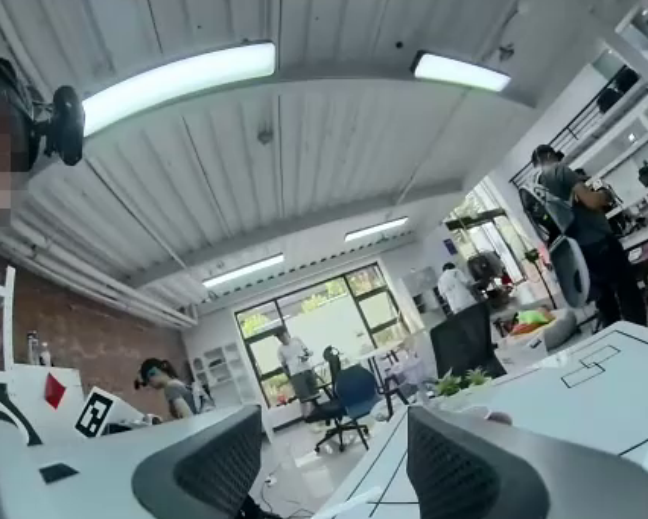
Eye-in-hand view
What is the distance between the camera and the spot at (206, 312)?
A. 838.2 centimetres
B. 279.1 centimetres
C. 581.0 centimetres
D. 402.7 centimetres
D. 402.7 centimetres
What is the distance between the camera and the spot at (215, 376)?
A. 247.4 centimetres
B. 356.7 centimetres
B. 356.7 centimetres
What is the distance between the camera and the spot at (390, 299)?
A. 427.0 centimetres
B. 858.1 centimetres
A. 427.0 centimetres
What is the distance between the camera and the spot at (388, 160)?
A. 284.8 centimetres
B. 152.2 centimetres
A. 284.8 centimetres
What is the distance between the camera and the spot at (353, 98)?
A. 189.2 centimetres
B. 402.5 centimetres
A. 189.2 centimetres
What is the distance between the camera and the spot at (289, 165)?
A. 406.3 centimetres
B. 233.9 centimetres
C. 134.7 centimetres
B. 233.9 centimetres
